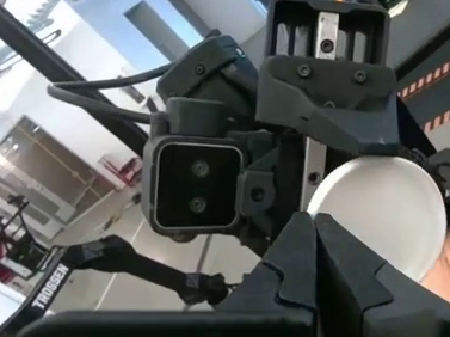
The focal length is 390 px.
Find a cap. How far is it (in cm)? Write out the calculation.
Location: (377, 219)
Edges: (334, 171), (444, 241)
Size in the image = √((444 - 334)² + (241 - 171)²) = 130 px
Actual size ≈ 4.0 cm
Depth = focal length · actual size / size in the image = 390 · 4.0 / 130 = 12.0 cm
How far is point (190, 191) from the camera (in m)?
0.198
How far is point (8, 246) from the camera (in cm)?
412.1
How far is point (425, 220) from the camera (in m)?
0.115
